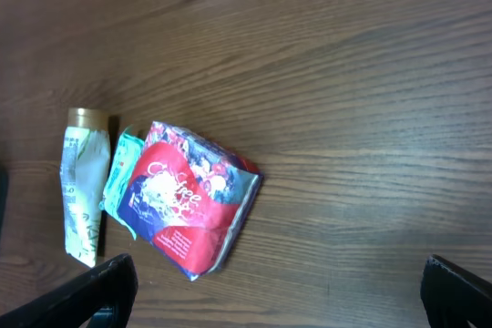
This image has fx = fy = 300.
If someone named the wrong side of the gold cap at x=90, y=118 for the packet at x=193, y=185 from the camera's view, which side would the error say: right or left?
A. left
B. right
A
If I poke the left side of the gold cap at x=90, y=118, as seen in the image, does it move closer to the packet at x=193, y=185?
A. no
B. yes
B
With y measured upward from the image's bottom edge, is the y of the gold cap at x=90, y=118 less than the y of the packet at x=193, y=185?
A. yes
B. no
B
